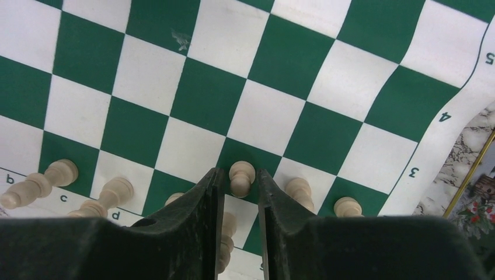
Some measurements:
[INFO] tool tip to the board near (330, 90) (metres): 0.071
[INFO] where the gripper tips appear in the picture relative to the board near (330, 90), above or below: below
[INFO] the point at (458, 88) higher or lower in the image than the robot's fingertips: higher
